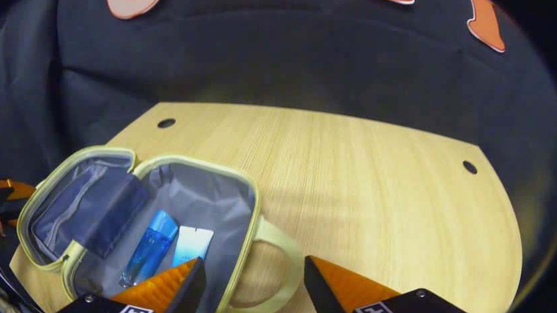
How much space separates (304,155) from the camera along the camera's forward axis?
432mm

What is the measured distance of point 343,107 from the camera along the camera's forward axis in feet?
1.72

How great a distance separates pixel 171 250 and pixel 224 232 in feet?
0.28

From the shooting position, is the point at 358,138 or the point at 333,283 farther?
the point at 358,138

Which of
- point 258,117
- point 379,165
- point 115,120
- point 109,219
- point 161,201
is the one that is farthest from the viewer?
point 115,120

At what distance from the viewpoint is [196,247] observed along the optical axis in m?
0.25

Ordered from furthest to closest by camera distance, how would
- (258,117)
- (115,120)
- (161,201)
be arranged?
(115,120) > (258,117) > (161,201)

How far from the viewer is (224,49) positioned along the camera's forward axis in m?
0.45

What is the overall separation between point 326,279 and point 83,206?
0.35 meters

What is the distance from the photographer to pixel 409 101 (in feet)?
1.48

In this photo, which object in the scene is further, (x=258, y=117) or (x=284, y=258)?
(x=258, y=117)

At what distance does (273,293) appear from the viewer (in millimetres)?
217

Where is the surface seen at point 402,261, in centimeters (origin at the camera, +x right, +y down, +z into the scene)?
(19.6, 17.4, 24.9)

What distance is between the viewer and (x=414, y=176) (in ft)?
1.30

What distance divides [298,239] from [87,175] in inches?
16.38

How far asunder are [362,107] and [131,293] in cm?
57.2

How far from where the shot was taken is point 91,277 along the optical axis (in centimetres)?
15.8

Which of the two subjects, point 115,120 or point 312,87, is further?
point 115,120

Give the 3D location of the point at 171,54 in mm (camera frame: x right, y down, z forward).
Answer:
(-273, -318, 463)

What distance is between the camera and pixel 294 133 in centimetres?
49.2

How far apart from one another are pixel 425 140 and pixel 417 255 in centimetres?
39.4

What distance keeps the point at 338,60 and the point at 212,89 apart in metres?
0.34

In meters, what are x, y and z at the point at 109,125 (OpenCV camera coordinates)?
(-0.625, -0.147, 0.619)
